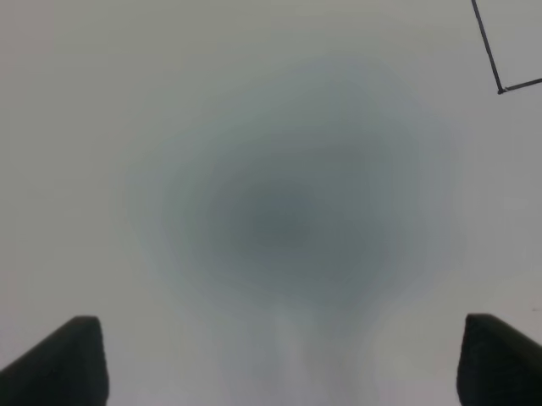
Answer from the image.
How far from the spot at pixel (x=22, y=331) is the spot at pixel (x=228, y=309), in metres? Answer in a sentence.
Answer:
A string stretched from the spot at pixel (x=228, y=309) to the spot at pixel (x=22, y=331) would measure 0.157 metres.
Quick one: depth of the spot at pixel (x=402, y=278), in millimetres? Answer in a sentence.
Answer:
The spot at pixel (x=402, y=278) appears at a camera distance of 350 millimetres.
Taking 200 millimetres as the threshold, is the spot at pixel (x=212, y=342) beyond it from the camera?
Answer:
Yes
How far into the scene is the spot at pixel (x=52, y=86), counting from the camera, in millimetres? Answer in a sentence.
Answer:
The distance from the camera to the spot at pixel (x=52, y=86) is 395 millimetres.
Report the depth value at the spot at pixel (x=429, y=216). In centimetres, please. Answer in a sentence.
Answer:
From the viewpoint of this photo, the spot at pixel (x=429, y=216) is 35.0 centimetres away.
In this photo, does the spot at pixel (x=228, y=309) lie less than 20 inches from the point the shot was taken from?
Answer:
Yes
